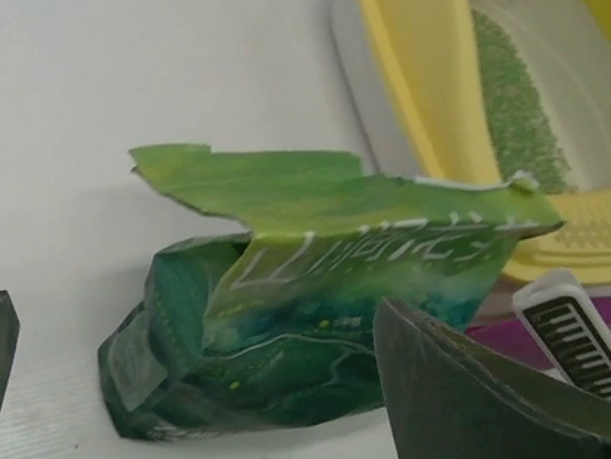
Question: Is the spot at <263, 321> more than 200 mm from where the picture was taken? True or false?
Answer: True.

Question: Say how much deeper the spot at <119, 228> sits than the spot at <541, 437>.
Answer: The spot at <119, 228> sits 362 mm further back.

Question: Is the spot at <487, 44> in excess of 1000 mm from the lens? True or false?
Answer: False.

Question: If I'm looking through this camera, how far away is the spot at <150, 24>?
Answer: Roughly 528 mm.

